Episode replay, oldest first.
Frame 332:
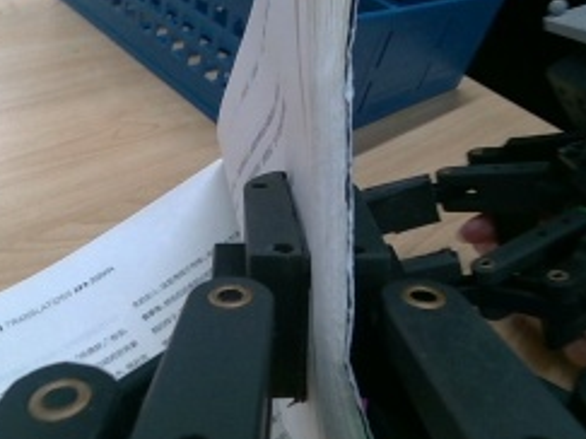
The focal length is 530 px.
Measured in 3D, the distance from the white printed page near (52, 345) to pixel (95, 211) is 0.080 m.
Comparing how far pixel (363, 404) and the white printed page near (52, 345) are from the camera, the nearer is pixel (363, 404).
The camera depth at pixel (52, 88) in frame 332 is 0.321 m.
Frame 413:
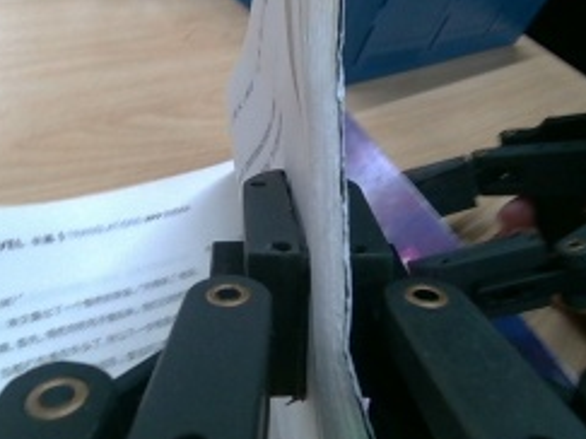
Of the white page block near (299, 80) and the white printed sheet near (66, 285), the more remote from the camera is the white printed sheet.
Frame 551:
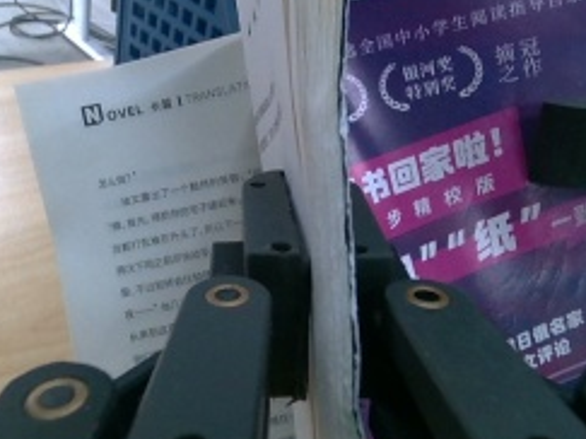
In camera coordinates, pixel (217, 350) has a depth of 0.062 m.
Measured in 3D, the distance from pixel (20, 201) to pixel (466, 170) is 0.259 m.
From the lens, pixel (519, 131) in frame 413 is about 0.242 m away.
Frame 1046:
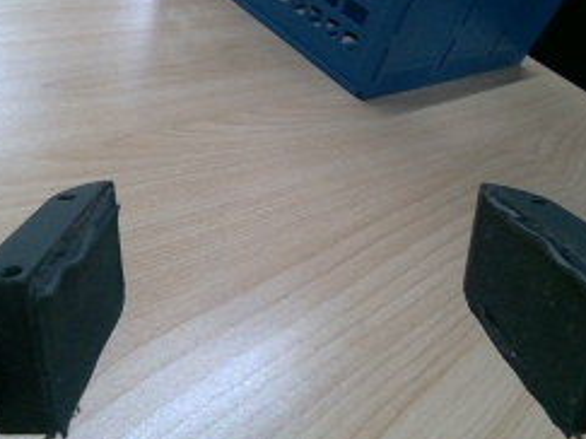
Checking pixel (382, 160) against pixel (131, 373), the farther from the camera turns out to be pixel (382, 160).
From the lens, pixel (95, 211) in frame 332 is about 0.255 m away.
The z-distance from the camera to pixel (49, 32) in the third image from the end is 0.251 m.
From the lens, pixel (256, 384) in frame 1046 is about 0.185 m away.
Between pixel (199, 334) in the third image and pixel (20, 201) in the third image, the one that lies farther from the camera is pixel (20, 201) in the third image.
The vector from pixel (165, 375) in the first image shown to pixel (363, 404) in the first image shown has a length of 0.036 m.
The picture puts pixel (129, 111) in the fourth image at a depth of 0.276 m.
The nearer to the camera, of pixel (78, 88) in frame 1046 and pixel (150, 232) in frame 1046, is pixel (150, 232) in frame 1046.
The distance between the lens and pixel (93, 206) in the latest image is 0.091 m.
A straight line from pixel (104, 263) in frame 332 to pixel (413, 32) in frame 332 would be 0.252 m long.
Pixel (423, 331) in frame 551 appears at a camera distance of 0.062 m.
